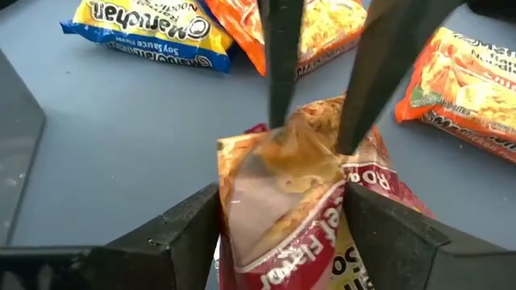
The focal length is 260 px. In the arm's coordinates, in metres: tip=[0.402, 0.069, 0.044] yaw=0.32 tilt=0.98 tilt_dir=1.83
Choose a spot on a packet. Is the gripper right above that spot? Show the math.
Packet: pixel (298, 193)
Where the gripper would land: (284, 193)
Gap right in the picture: about 0.002 m
Gap up in the picture: about -0.009 m
Picture right, in the arm's axes = (cos(yaw), sin(yaw)) = (cos(0.32), sin(0.32)) = (0.949, 0.315)
Picture up, in the arm's axes = (-sin(yaw), cos(yaw)) = (-0.315, 0.949)
Move = gap right * picture right + gap up * picture up = 0.002 * (0.949, 0.315) + (-0.009) * (-0.315, 0.949) = (0.005, -0.008) m
New position = tip + move = (0.402, 0.069) + (0.005, -0.008) = (0.407, 0.061) m
Length of the move = sqrt(0.005^2 + (-0.008)^2) = 0.009 m
Lined up (within 0.02 m)? 0.009 < 0.02, so yes
